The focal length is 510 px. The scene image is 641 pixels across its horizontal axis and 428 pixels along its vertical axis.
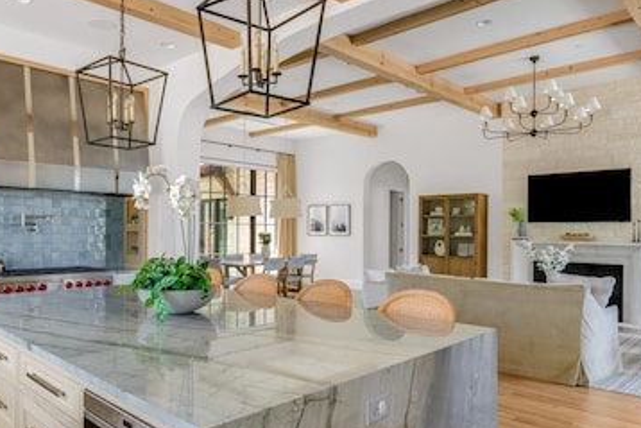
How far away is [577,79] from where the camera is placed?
7.32 metres

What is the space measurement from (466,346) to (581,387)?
9.61 ft

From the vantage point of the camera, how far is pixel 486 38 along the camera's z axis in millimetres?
5380

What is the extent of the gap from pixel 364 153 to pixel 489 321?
580cm

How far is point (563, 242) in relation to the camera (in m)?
7.57

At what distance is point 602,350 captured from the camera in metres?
4.64

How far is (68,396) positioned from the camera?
1.50 metres

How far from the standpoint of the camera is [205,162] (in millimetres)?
9366

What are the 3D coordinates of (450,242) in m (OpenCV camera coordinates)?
(2.07, 0.49, 8.66)

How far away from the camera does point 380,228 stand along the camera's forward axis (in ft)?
34.9

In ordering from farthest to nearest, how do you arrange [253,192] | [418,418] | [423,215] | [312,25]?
[253,192]
[423,215]
[312,25]
[418,418]

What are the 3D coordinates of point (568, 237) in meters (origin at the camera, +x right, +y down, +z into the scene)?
(3.40, 0.34, 7.58)

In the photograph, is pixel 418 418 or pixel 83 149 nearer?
pixel 418 418

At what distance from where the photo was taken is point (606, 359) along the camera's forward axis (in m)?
4.71

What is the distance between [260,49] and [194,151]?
368 cm

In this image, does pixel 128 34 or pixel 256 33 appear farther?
pixel 128 34

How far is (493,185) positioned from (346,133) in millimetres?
2761

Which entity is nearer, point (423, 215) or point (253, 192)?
point (423, 215)

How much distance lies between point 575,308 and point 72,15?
4.72 m

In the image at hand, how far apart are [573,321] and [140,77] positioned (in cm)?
478

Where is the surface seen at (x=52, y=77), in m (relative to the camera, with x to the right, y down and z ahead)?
(-2.59, -1.31, 4.70)

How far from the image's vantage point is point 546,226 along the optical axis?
7.80 meters

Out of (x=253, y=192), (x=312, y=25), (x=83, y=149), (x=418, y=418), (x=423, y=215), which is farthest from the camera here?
(x=253, y=192)
